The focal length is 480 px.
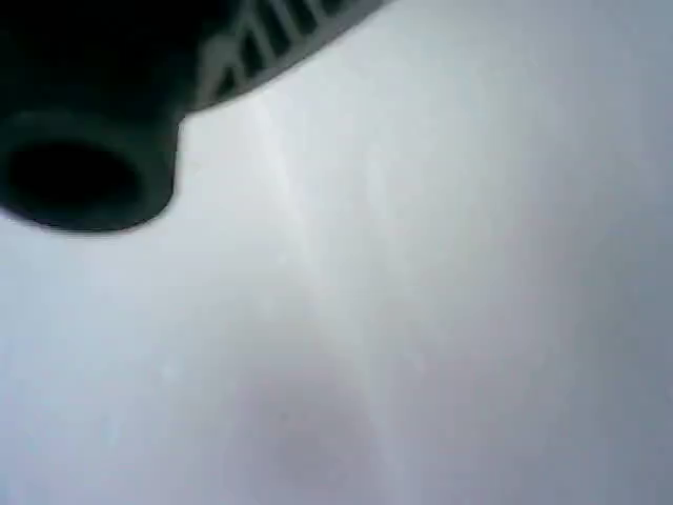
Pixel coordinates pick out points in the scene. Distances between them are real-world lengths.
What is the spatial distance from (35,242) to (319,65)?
0.16 meters

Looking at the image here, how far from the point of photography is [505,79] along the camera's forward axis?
200 mm

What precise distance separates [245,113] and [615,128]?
157 millimetres

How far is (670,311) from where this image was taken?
0.22 m

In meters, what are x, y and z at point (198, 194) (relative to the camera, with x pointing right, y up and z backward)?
(-0.061, 0.023, -0.220)

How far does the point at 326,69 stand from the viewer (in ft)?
0.67

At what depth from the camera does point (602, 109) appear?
20.0 centimetres

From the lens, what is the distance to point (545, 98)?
0.658 ft

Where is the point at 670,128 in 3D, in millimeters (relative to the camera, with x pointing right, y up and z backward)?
(142, 48, -199)

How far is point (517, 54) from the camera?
0.648ft

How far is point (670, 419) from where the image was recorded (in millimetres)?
229

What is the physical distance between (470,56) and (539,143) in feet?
0.15

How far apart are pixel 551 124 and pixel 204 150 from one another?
0.15 metres

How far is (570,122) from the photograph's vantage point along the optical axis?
202 mm
